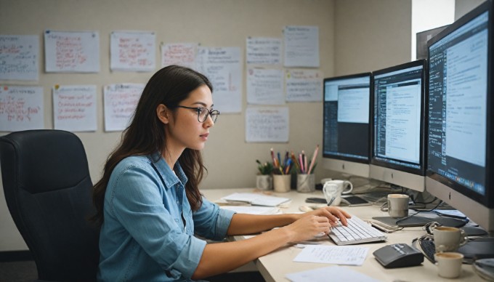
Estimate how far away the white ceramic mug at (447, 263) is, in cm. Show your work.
Edge pixels: (434, 258), (463, 258)
Real span ~ 6.6 cm
Span in the image = 463 - 434 = 29 px
Focal length ~ 480 px
Distance = focal length * real span / span in the image = 480 * 6.6 / 29 = 109.2 cm
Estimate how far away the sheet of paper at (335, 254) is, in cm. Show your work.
Edge pixels: (297, 254), (366, 256)
Real span ~ 19.0 cm
Span in the image = sqrt((366 - 297)**2 + (256 - 254)**2) = 69 px
Distance = focal length * real span / span in the image = 480 * 19.0 / 69 = 132.2 cm
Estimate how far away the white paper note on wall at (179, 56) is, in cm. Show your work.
Edge pixels: (160, 56), (197, 56)
Real span ~ 22.0 cm
Span in the image = 197 - 160 = 37 px
Distance = focal length * real span / span in the image = 480 * 22.0 / 37 = 285.4 cm
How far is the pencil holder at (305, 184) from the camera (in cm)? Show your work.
Edge pixels: (296, 183), (315, 183)
Real span ~ 10.2 cm
Span in the image = 315 - 296 = 19 px
Distance = focal length * real span / span in the image = 480 * 10.2 / 19 = 257.7 cm
